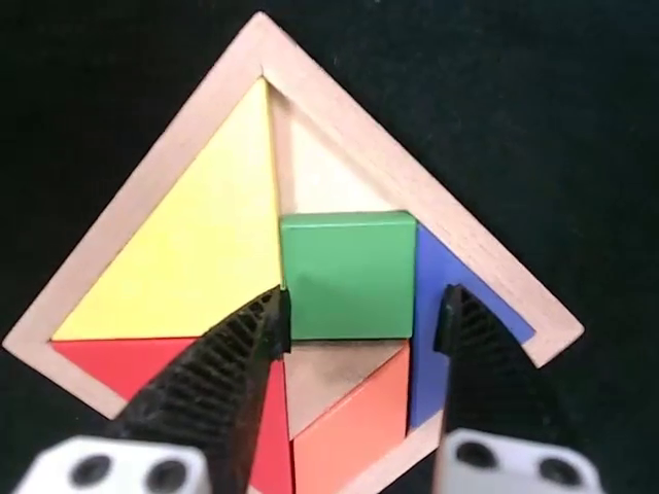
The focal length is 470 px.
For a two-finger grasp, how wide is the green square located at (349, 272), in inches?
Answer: roughly 1.4 in
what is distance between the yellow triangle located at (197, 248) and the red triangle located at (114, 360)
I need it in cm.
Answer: roughly 4.5 cm
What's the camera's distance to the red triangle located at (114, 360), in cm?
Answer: roughly 14.1 cm
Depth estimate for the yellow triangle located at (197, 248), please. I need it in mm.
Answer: roughly 129 mm
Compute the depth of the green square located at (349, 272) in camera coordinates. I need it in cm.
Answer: roughly 13.0 cm
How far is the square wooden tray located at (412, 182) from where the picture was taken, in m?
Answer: roughly 0.124 m
